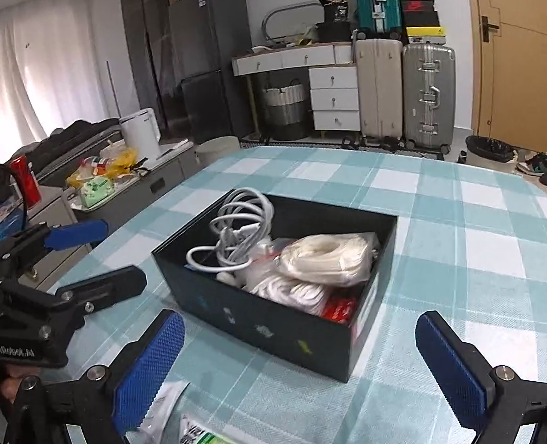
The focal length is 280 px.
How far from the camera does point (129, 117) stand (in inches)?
39.41

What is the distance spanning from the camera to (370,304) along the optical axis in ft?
0.578

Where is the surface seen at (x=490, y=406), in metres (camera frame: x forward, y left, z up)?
(0.047, -0.058, -0.050)

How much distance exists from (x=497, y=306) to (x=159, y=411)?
1.006 feet

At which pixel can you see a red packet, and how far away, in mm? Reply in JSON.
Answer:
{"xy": [340, 309], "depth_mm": 204}

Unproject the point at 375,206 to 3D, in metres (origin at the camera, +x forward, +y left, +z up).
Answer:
(0.371, -0.140, 0.022)

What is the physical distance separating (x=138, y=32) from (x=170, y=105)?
95.5cm

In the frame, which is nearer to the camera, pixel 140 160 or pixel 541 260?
pixel 541 260

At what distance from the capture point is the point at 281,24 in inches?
78.26

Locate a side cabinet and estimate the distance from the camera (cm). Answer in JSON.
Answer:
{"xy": [126, 189], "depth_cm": 91.3}

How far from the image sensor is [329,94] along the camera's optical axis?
5.959 feet

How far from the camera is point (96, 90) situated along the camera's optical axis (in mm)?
2800

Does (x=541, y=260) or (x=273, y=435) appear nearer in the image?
(x=273, y=435)

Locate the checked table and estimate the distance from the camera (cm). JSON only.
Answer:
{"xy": [493, 248], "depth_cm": 25.6}

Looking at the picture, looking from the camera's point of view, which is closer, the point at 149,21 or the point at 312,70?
the point at 312,70

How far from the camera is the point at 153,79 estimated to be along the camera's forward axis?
2460 mm

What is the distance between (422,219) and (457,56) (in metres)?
2.135

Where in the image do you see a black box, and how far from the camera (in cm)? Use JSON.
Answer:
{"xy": [268, 321], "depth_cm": 17.7}

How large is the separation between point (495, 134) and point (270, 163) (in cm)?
221.9

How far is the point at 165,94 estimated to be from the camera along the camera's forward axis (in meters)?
2.528

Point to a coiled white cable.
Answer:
(240, 225)

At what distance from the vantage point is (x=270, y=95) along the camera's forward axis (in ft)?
6.563
